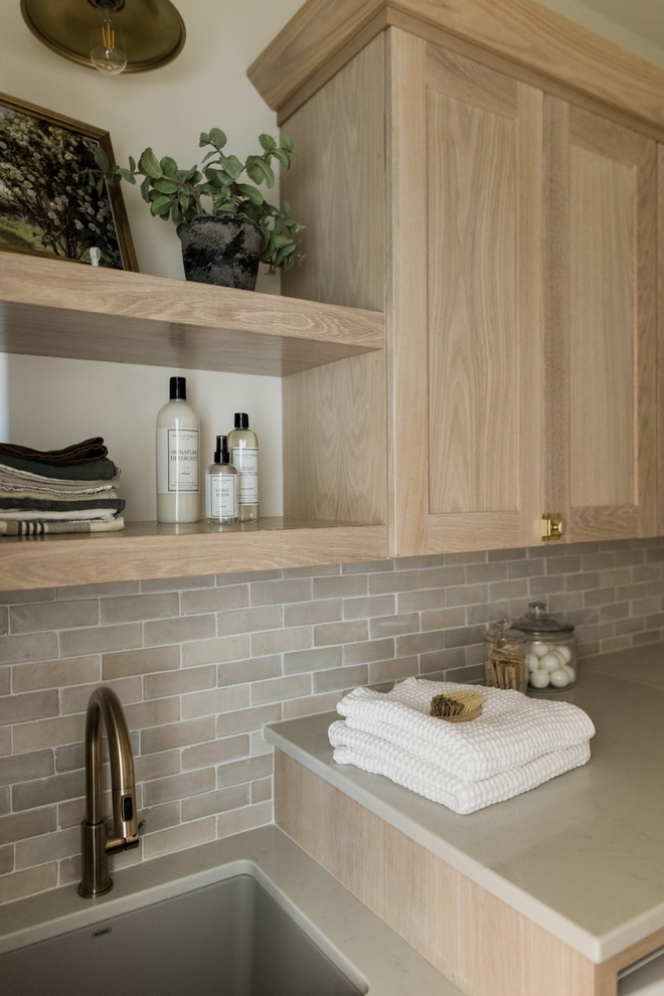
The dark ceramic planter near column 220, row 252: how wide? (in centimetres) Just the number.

13.6

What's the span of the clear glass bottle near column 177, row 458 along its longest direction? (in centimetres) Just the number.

23.2

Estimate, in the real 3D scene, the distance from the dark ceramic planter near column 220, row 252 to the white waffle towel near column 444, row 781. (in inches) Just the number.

34.2

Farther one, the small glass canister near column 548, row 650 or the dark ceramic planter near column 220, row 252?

small glass canister

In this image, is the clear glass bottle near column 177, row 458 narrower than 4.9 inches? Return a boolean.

true

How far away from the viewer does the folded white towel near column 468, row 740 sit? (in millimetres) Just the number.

1300

